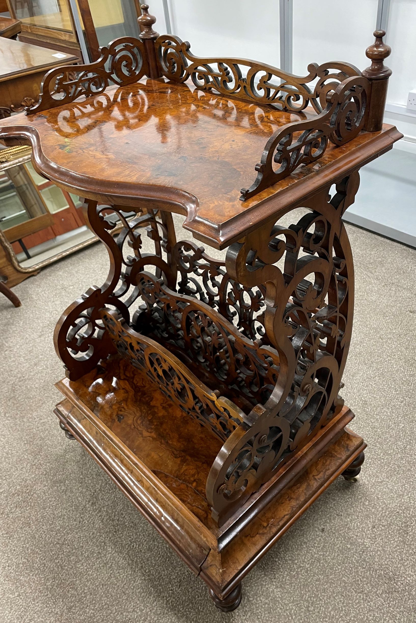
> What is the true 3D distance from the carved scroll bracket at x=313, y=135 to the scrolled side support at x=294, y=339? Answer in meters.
Looks like 0.38 meters.
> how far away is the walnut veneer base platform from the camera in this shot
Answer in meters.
Somewhere near 1.42 meters.
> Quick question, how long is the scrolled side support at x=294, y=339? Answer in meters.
I make the scrolled side support at x=294, y=339 about 0.60 meters.
